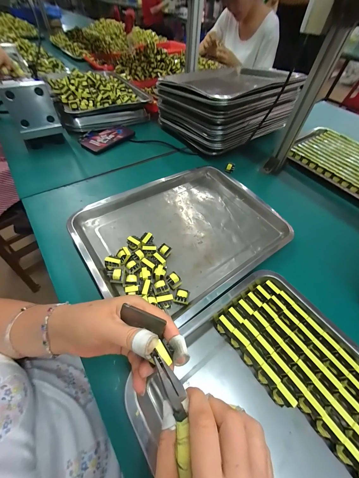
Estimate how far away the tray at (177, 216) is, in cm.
39.1
